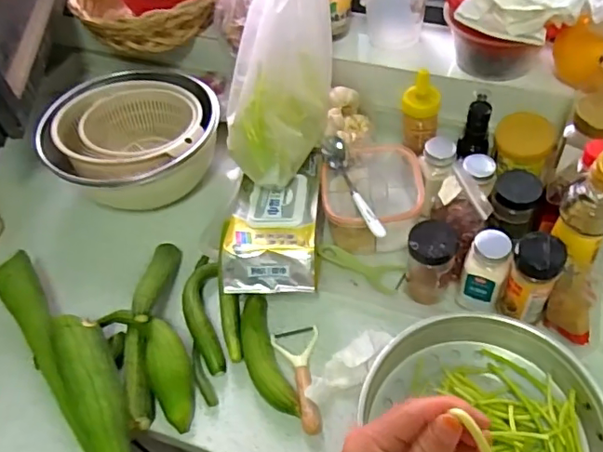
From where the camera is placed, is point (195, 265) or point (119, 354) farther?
point (195, 265)

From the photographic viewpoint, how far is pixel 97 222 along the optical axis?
0.847 meters

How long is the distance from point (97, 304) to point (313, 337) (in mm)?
320

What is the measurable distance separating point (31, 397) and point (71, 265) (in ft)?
0.675

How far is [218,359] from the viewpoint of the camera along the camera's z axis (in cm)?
65.5

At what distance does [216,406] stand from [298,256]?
8.08 inches

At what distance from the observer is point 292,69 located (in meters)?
0.686

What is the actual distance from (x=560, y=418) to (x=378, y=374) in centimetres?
20.8

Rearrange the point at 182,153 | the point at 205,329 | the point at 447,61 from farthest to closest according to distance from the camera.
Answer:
the point at 447,61 → the point at 182,153 → the point at 205,329

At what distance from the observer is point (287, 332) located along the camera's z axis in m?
0.692

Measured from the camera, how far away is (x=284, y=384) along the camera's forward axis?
24.70 inches

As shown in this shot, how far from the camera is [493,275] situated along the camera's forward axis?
0.623 metres

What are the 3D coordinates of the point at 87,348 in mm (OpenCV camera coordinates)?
(-245, 142, 627)

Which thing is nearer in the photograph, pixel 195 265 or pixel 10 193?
pixel 195 265

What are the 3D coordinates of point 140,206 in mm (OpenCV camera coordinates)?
(-249, -29, 847)

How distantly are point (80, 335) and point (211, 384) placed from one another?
0.536ft

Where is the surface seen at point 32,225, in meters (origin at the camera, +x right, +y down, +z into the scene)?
(-0.424, 0.001, 0.872)

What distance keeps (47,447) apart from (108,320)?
159mm

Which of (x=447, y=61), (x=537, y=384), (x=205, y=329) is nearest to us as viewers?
(x=537, y=384)

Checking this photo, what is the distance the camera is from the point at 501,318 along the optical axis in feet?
1.984

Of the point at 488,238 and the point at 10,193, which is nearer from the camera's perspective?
the point at 488,238

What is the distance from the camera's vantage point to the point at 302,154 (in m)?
0.735

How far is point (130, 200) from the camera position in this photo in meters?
0.842
